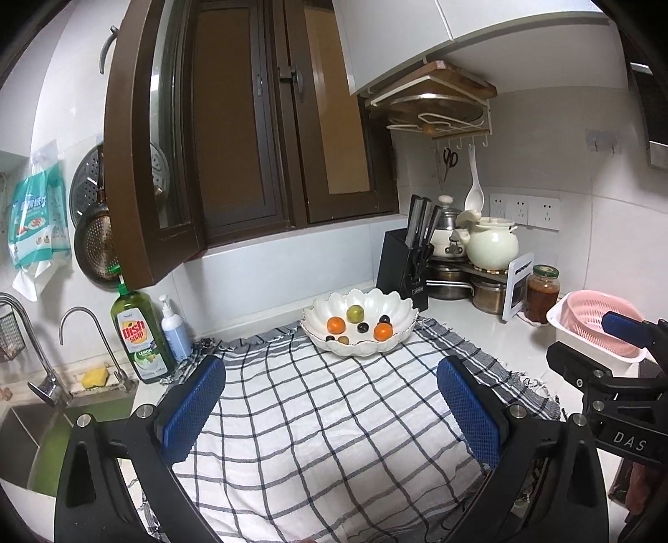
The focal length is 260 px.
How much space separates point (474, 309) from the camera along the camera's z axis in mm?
682

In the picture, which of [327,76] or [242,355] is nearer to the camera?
[242,355]

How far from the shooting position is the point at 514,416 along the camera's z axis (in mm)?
60

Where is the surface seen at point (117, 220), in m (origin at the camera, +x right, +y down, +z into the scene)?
(-0.325, -0.097, 0.282)

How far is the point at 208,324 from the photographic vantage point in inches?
25.62

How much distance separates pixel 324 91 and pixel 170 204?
1.996ft

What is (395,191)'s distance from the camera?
88.6 centimetres

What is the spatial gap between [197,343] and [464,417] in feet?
2.272

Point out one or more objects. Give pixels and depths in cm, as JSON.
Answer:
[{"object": "checked cloth", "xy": [317, 409], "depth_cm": 42.1}, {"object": "white scalloped ceramic bowl", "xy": [399, 307], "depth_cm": 66.9}]

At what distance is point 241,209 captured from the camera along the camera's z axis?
75.6 centimetres

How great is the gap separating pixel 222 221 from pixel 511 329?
0.897 m

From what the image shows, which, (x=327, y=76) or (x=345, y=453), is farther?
(x=327, y=76)

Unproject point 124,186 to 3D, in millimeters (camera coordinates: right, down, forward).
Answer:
(-308, -145, 269)

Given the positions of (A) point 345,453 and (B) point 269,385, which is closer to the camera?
(A) point 345,453

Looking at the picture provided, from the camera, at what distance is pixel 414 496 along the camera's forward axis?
23.6cm

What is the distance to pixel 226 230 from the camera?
0.740 m

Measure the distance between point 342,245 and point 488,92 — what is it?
631 millimetres

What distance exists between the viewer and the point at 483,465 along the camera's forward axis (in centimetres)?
24.5
